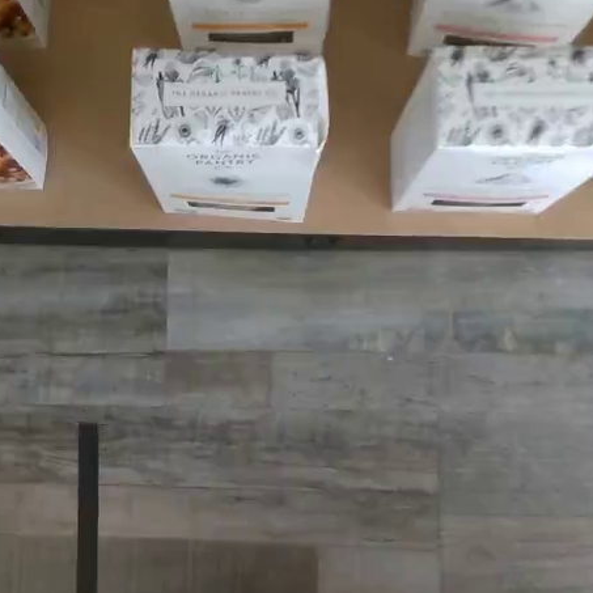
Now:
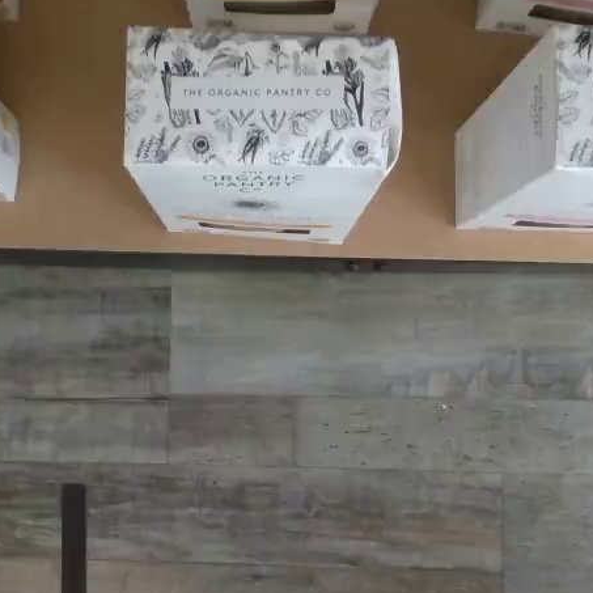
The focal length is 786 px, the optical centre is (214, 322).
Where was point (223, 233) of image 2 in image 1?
[207, 213]
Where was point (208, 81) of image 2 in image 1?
[190, 86]
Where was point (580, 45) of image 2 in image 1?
[454, 60]
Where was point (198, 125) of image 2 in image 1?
[182, 116]
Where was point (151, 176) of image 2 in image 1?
[149, 156]
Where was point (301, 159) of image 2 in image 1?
[257, 140]
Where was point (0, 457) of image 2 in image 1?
[28, 401]
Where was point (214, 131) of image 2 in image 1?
[194, 121]
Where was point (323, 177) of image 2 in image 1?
[274, 155]
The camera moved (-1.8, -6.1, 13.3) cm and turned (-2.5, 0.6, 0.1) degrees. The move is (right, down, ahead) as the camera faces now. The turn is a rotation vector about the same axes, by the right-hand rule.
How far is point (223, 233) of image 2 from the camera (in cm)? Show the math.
Same point in image 1: (207, 213)
Lens distortion: small
Corrected for the turn = (207, 213) rotated by (2.5, -0.6, -0.1) degrees = (198, 178)
Shift in y = 178 - 233 = -55 px
Pixels from centre = 178 - 322 = -144 px
Depth = (focal length * move down - pixels from centre * move ahead) / shift = (786 * (-6.1) - (-144) * 13.3) / (-55) = (-4794.6 - (-1915.2)) / (-55) = -2879.4 / (-55) = 52.4 cm
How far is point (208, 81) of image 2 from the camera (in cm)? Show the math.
Same point in image 1: (190, 86)
Lens distortion: small
Corrected for the turn = (190, 86) rotated by (2.5, -0.6, -0.1) degrees = (181, 48)
Shift in y = 48 - 81 = -33 px
Pixels from centre = 48 - 322 = -274 px
Depth = (focal length * move down - pixels from centre * move ahead) / shift = (786 * (-6.1) - (-274) * 13.3) / (-33) = (-4794.6 - (-3644.2)) / (-33) = -1150.4 / (-33) = 34.9 cm
